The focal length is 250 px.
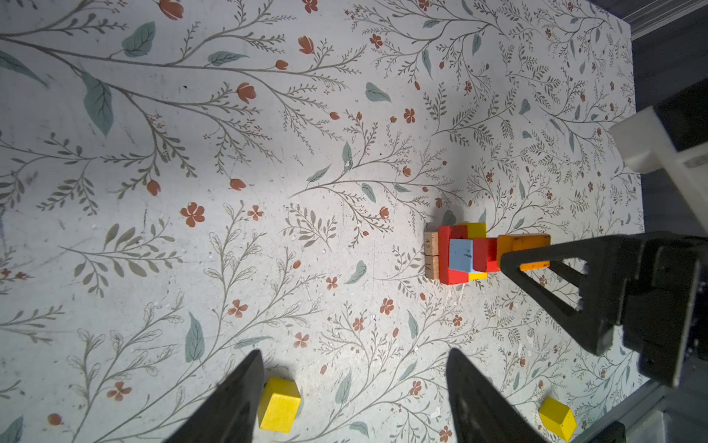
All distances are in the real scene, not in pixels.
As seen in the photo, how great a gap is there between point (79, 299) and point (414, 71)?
35.4 centimetres

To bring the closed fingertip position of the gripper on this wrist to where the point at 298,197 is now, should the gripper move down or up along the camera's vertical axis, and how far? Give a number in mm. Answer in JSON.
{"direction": "up", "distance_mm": 71}

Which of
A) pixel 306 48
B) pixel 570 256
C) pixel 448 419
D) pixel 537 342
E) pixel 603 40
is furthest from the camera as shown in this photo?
pixel 603 40

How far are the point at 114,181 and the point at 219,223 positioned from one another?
2.84 inches

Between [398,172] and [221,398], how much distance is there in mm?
245

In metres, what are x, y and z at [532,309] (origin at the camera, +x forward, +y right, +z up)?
(0.368, 0.263, -0.121)

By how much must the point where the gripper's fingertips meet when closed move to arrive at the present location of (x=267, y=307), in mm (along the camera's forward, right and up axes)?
(123, -75, -19)

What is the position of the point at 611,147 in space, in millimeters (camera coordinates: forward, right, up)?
(483, 499, 135)

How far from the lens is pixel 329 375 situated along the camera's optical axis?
23.8cm

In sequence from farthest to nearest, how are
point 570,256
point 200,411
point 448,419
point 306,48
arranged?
point 448,419 > point 306,48 > point 570,256 > point 200,411

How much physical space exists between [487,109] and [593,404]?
50.7 cm

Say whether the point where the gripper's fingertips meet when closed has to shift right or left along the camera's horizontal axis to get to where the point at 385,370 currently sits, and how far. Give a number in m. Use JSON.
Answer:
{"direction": "right", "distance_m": 0.034}

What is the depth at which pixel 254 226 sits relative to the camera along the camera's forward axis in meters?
0.214

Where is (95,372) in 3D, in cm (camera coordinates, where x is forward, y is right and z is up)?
(17.0, -17.7, -9.6)

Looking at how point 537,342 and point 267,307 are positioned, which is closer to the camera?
point 267,307

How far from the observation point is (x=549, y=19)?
40.8 cm

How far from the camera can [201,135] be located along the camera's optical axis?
20.0 centimetres

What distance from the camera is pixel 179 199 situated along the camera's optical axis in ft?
0.632

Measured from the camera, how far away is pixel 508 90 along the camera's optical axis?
0.361m

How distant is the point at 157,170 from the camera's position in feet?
0.614

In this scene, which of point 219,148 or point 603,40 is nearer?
point 219,148

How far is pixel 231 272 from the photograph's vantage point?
0.677ft

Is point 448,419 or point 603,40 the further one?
point 603,40

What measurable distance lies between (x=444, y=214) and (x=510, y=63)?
0.810 ft

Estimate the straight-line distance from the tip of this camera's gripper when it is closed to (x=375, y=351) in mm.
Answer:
183

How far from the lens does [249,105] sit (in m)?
0.215

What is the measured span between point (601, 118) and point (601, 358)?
0.413 meters
